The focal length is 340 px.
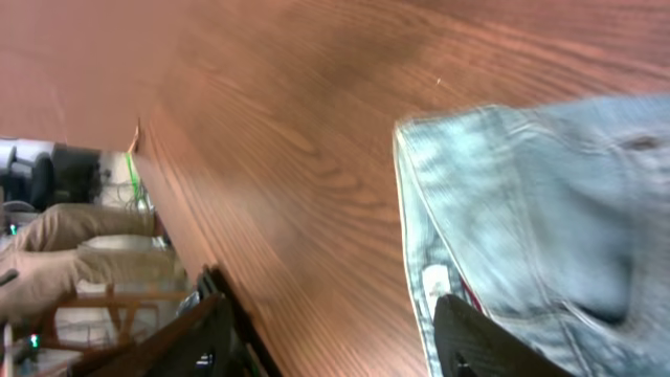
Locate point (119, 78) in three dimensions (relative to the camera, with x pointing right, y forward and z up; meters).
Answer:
(-0.402, 0.637, 0.206)

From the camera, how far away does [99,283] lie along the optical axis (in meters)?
1.282

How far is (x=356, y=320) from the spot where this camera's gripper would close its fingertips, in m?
0.214

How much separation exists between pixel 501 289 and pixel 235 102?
398 millimetres

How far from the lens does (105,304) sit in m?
1.294

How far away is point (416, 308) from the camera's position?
0.259 metres

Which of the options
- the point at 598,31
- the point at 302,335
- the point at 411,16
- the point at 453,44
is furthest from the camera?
the point at 302,335

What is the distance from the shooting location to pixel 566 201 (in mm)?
205

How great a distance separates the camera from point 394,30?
316 millimetres

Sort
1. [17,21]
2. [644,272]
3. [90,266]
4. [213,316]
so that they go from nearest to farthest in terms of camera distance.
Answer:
[213,316]
[644,272]
[17,21]
[90,266]

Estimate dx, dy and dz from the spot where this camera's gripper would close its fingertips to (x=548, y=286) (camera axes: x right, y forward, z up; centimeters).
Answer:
(12.9, 10.6, -2.5)

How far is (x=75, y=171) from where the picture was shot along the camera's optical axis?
8.335ft

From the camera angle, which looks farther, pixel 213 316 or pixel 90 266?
pixel 90 266

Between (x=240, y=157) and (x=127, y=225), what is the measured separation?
131.2 centimetres

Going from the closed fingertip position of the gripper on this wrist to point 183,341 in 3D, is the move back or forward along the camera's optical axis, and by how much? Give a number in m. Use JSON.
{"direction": "back", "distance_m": 0.027}

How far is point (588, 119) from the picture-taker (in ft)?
0.683

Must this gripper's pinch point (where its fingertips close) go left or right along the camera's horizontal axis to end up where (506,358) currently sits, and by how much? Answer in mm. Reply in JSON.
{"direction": "right", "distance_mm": 31}

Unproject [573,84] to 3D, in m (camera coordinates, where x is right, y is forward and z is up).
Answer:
(0.156, 0.217, 0.066)

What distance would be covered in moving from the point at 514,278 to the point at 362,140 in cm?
17.0

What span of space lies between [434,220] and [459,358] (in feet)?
0.589

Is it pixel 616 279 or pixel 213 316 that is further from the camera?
pixel 616 279

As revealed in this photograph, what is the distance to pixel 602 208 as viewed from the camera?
193 millimetres

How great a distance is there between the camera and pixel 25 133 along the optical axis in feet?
1.978

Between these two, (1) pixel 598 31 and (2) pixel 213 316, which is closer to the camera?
(2) pixel 213 316

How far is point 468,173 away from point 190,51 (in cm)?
54.3

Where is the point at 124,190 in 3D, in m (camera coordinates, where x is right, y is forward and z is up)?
(-1.450, 2.352, -0.021)

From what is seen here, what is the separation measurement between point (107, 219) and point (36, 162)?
1528 mm
